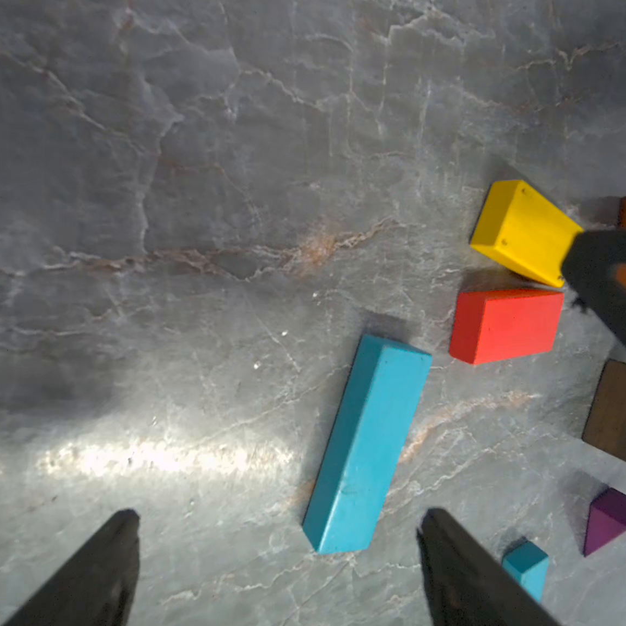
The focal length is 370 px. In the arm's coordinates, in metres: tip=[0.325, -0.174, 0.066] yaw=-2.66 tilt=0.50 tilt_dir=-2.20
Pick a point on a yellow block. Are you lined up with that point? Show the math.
Yellow block: pixel (524, 232)
Spot straight below the gripper: (214, 433)
Error right in the image: about 0.139 m
Error up in the image: about 0.067 m
Image right, in the arm's axes = (cos(yaw), sin(yaw)) = (cos(-2.66), sin(-2.66)) = (-0.886, -0.463)
Image up, in the arm's axes = (-sin(yaw), cos(yaw)) = (0.463, -0.886)
Move = error right * image right + error up * image up = 0.139 * (-0.886, -0.463) + 0.067 * (0.463, -0.886) = (-0.092, -0.124) m
Target = tip + move = (0.325, -0.174) + (-0.092, -0.124) = (0.233, -0.298) m
Length of the move = sqrt((-0.092)^2 + (-0.124)^2) = 0.154 m
Lined up (within 0.02 m)? 0.154 >= 0.02, so no
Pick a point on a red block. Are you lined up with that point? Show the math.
Red block: pixel (505, 323)
Spot straight below the gripper: (214, 433)
Error right in the image: about 0.136 m
Error up in the image: about 0.028 m
Image right, in the arm's axes = (cos(yaw), sin(yaw)) = (cos(-2.66), sin(-2.66)) = (-0.886, -0.463)
Image up, in the arm's axes = (-sin(yaw), cos(yaw)) = (0.463, -0.886)
Move = error right * image right + error up * image up = 0.136 * (-0.886, -0.463) + 0.028 * (0.463, -0.886) = (-0.108, -0.088) m
Target = tip + move = (0.325, -0.174) + (-0.108, -0.088) = (0.217, -0.262) m
Length of the move = sqrt((-0.108)^2 + (-0.088)^2) = 0.139 m
Lined up (within 0.02 m)? 0.139 >= 0.02, so no
